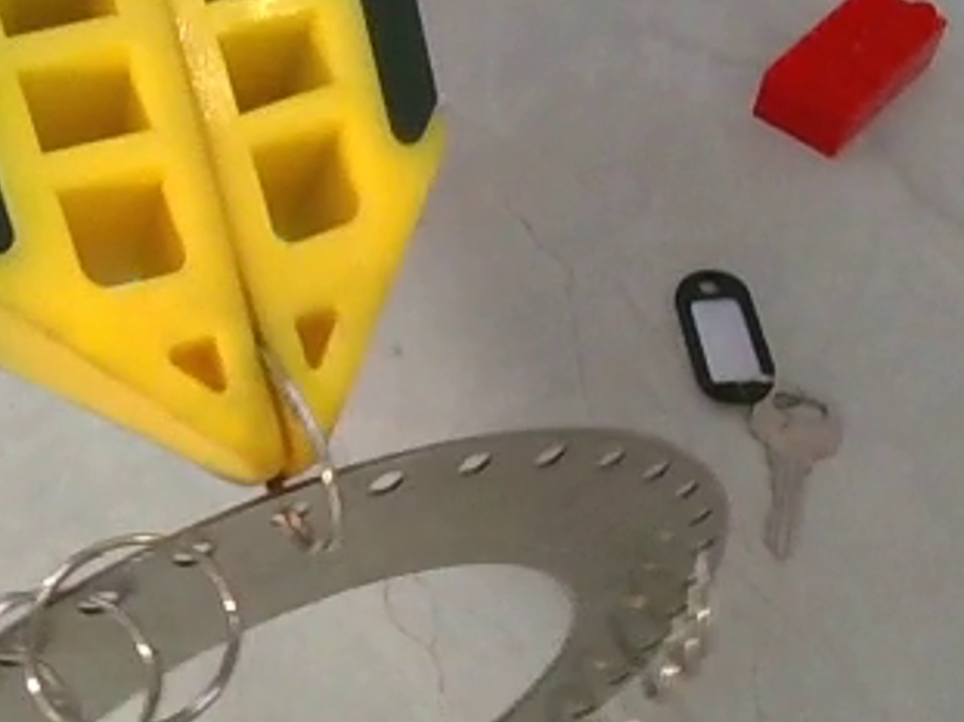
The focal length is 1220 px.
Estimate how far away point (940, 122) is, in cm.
40.4
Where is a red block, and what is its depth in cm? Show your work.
Pixel: (869, 48)
Edges: (812, 27), (888, 104)
Apparent size = √((888 - 812)² + (104 - 27)²) = 108 px
Physical size ≈ 3.6 cm
Distance = focal length × physical size / apparent size = 1220 × 3.6 / 108 = 40.7 cm
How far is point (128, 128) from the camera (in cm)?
11.7
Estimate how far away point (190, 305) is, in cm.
11.6
